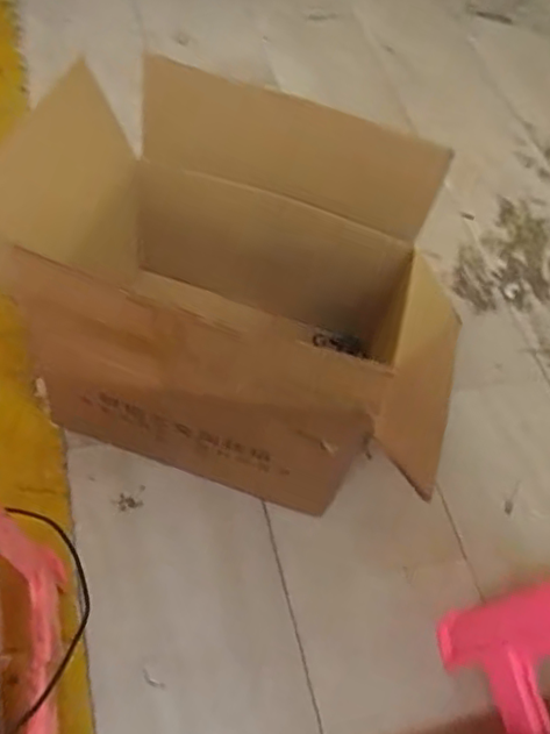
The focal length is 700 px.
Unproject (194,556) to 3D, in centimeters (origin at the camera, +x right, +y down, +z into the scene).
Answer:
(-12.1, 28.5, 105.8)

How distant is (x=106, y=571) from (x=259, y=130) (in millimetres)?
689

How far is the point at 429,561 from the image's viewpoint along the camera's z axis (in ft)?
3.531

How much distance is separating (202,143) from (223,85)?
0.359 feet

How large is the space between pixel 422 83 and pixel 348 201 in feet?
2.906

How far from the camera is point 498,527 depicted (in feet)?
3.718

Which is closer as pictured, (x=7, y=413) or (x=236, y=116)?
(x=236, y=116)

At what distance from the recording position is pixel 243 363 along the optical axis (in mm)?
790

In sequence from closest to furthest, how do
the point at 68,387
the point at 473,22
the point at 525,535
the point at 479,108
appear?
the point at 68,387
the point at 525,535
the point at 479,108
the point at 473,22

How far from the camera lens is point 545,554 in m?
1.114

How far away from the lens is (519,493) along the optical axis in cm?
117.6

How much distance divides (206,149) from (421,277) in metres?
0.391

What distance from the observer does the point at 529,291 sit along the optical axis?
1.435 metres

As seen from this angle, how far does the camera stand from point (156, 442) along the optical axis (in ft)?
3.436

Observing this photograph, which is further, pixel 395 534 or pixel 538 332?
pixel 538 332

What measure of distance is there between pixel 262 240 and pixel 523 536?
0.638m

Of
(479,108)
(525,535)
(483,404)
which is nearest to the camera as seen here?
(525,535)

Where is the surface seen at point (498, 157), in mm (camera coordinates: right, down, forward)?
(511, -481, 1632)

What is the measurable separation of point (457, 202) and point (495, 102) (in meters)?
0.439

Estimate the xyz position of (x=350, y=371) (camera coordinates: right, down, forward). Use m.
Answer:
(0.080, 0.005, 0.755)

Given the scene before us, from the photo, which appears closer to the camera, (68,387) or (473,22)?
(68,387)

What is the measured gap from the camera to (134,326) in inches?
31.62

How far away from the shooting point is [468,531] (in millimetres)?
1129
